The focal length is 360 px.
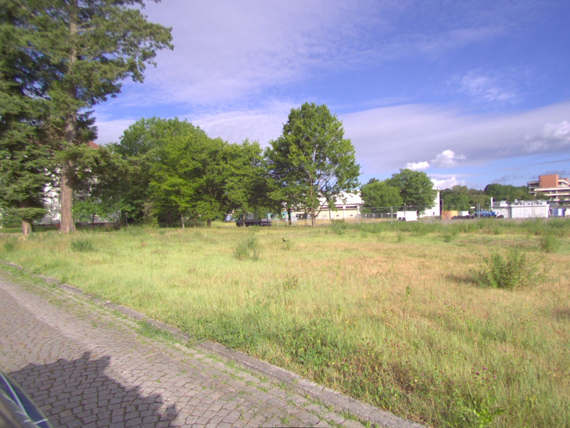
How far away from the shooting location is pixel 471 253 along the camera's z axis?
12263mm

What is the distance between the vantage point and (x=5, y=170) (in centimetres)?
2580

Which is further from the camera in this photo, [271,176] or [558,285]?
[271,176]

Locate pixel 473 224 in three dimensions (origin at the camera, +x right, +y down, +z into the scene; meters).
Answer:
(12.01, 0.64, 22.36)

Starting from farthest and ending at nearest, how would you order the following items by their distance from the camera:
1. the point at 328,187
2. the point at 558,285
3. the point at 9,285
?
the point at 328,187, the point at 9,285, the point at 558,285

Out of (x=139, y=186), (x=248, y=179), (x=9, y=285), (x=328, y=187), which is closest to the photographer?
(x=9, y=285)

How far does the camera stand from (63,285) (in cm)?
846

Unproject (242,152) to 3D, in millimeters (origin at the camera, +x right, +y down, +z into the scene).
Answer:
(-4937, -6906, 41176)

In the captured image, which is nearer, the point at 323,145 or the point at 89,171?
the point at 89,171

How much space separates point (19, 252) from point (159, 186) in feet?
84.0

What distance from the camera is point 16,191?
84.6 feet

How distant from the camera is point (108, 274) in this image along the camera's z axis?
8.36m

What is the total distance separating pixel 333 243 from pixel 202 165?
103 feet

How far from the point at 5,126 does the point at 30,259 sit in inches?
757

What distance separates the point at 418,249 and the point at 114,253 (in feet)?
40.5

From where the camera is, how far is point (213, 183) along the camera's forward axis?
144 feet

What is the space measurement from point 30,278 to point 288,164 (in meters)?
26.1

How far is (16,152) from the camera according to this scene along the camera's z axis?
26.8 meters

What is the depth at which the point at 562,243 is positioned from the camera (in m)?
11.5

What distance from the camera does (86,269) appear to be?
33.5 ft

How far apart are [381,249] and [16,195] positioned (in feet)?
86.5

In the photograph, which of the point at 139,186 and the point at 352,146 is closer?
the point at 352,146

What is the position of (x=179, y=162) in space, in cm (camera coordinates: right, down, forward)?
(-1223, -585, 4157)
